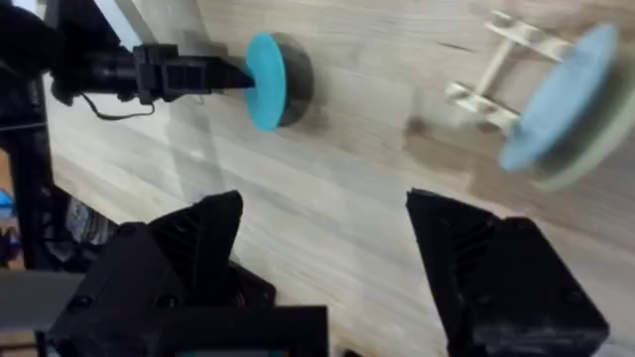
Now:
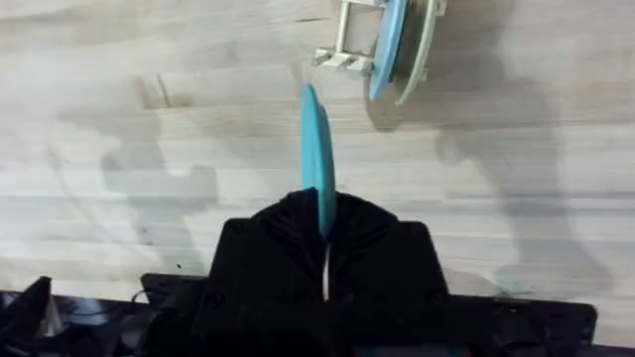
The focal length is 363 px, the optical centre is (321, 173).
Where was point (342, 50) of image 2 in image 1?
[484, 93]
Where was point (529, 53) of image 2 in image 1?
out of view
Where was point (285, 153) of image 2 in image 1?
[368, 179]
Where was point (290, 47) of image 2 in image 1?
[421, 69]
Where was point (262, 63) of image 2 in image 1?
[383, 77]
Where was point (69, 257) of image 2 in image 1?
[130, 190]
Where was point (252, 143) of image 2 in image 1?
[338, 155]
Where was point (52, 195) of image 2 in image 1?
[136, 129]
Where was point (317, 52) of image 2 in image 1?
[450, 85]
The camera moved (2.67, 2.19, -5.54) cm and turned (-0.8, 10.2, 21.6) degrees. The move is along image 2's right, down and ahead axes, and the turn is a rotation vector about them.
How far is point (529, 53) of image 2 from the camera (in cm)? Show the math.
Match in image 1: out of view, so can't triangulate
Depth ~ 37.4 cm
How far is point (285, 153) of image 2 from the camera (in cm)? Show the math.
Match in image 1: (368, 179)
Lens distortion: small
Without the rotation = (368, 179) rotated by (0.8, -10.2, -21.6) degrees = (303, 168)
Shift in x = 303 - 285 = 18 px
Pixels from centre = 303 - 321 = -18 px
Depth = (focal length * move right - pixels from centre * move ahead) / shift = (363 * 2.67 - (-18) * (-5.54)) / 18 = (969.21 - 99.72) / 18 = 869.49 / 18 = 48.3 cm
